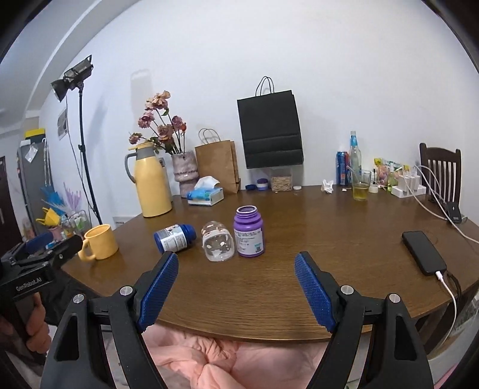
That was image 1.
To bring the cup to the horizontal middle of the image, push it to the right.
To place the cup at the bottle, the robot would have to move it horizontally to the right in the image.
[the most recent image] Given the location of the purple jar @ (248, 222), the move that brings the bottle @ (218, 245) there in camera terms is 0.059 m to the right, 0.047 m up and 0.007 m back.
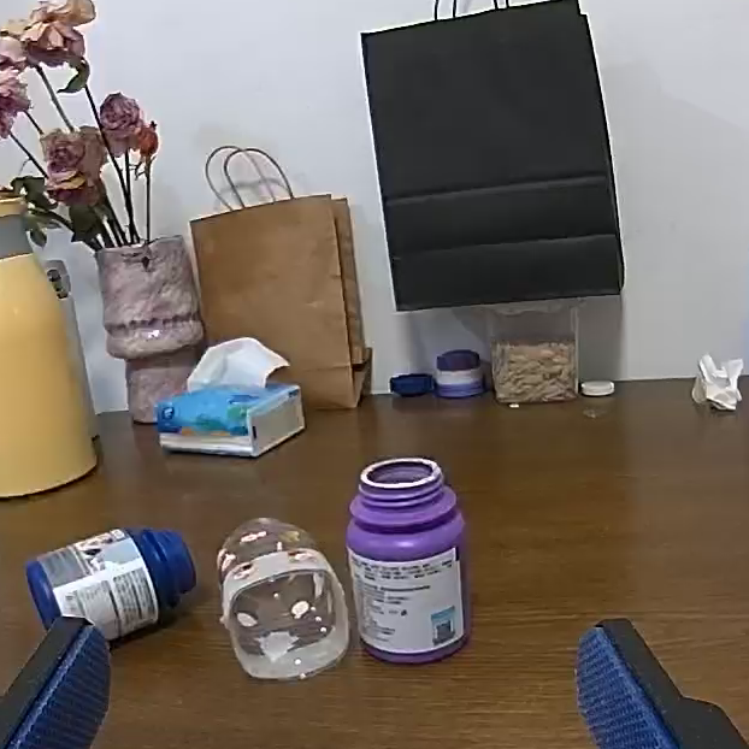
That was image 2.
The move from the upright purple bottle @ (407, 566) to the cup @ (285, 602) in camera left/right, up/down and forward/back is 0.061 m to the left, 0.019 m down and 0.003 m forward.
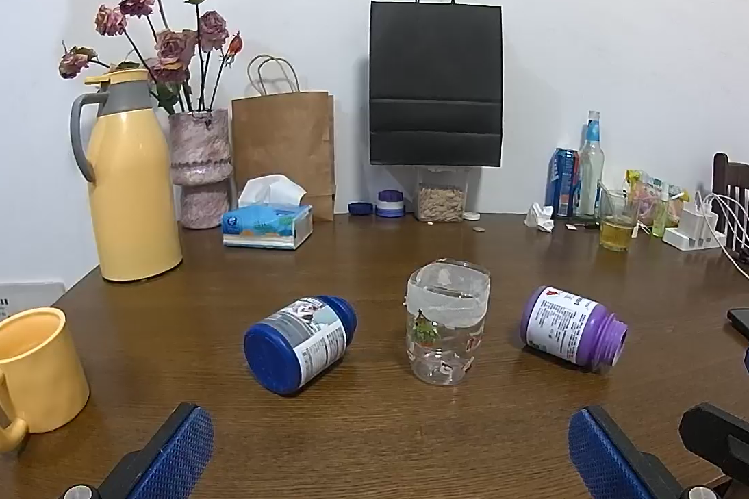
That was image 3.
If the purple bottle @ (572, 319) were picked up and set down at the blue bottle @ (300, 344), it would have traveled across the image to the left.
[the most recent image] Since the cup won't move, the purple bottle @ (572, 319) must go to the left in the image to meet it.
